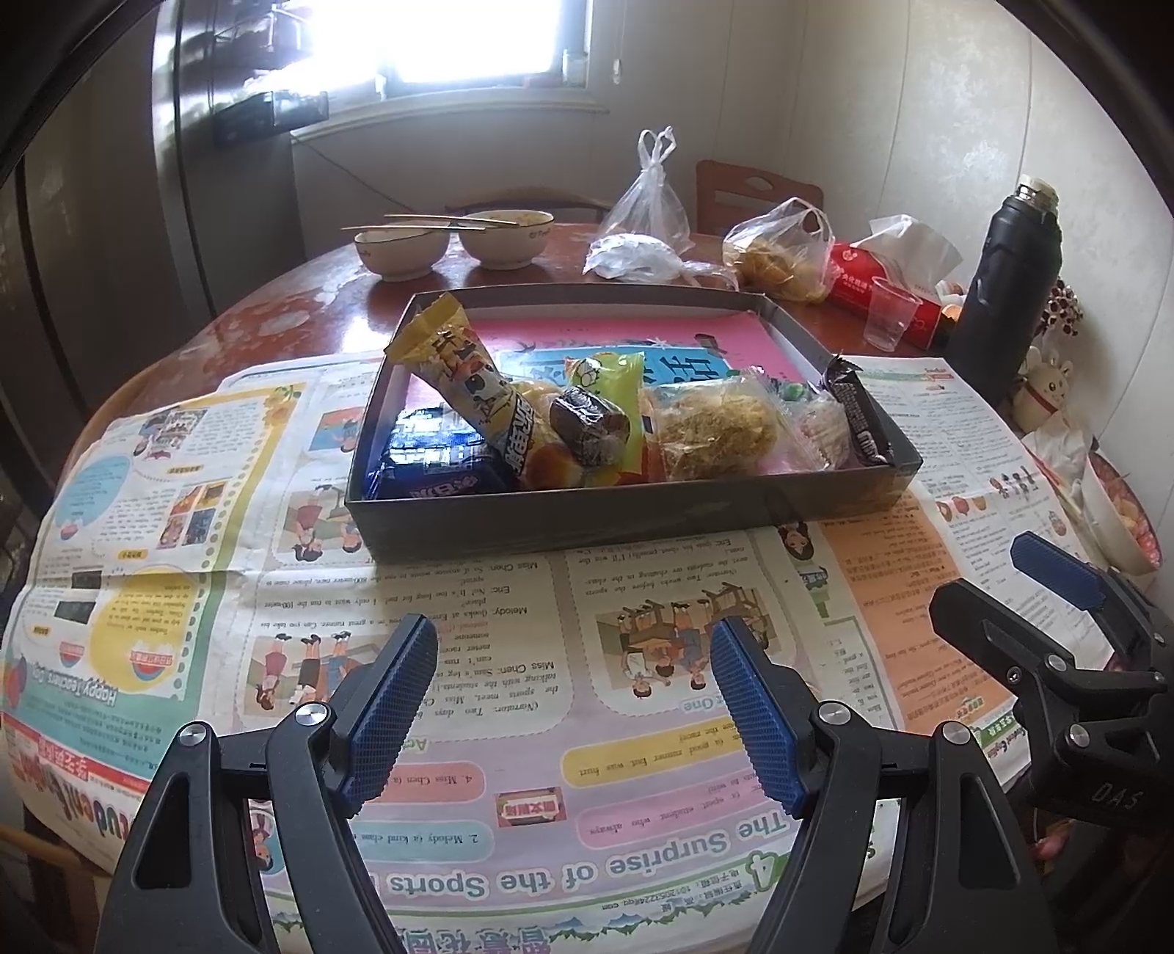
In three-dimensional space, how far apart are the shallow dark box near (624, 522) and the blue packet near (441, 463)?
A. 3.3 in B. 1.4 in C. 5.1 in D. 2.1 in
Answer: A
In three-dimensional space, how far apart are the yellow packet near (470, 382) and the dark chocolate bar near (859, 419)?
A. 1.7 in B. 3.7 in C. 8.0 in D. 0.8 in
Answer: C
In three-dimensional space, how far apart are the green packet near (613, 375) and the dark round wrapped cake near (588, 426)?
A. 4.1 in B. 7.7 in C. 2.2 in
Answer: C
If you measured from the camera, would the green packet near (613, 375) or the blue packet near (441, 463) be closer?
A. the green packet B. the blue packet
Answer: B
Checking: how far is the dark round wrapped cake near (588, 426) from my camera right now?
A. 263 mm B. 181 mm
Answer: B
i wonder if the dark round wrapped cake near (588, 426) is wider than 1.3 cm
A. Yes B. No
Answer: A
